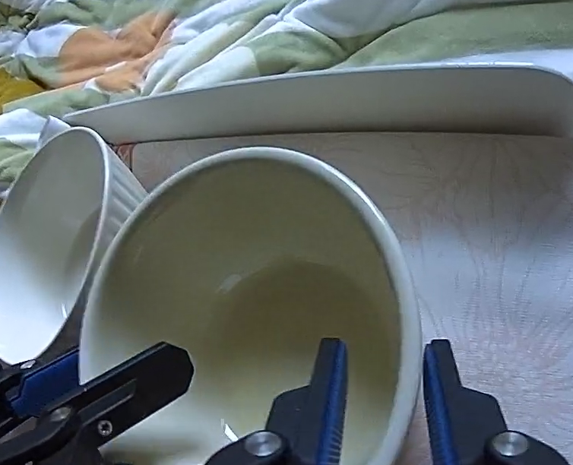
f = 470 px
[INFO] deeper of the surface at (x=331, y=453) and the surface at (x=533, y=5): the surface at (x=533, y=5)
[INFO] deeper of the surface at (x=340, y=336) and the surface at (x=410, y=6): the surface at (x=410, y=6)
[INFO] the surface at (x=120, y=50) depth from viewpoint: 69.7cm
